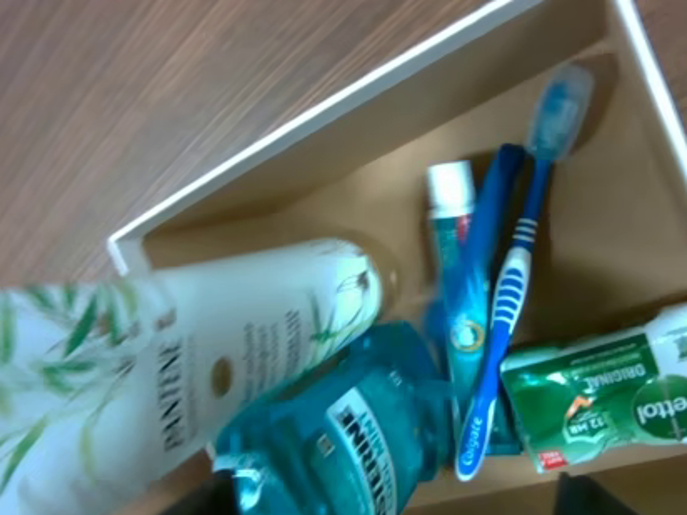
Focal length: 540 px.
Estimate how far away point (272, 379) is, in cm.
17.9
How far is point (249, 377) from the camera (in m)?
0.17
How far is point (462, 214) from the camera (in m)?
0.23
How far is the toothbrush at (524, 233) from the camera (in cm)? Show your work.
True size ~ 18.5 cm
Opposite edges: (455, 472), (574, 65)
Apparent size = sqrt((574 - 455)**2 + (472 - 65)**2) = 424 px
Distance = focal length * true size / apparent size = 540 * 18.5 / 424 = 23.6 cm
